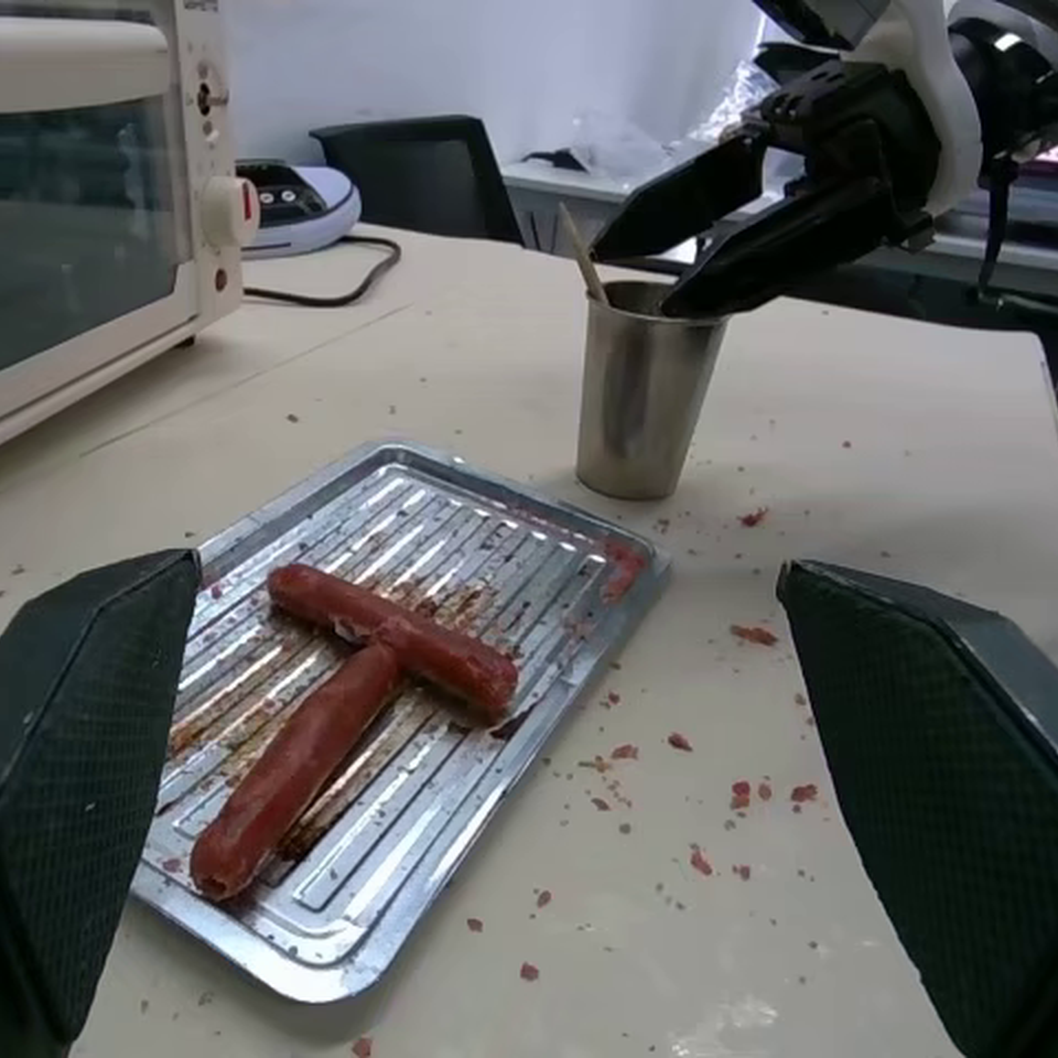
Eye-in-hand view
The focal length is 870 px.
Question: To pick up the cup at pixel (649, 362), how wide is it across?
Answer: approximately 51 mm

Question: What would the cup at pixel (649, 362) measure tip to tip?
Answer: approximately 93 mm

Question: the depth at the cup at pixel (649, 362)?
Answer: approximately 350 mm

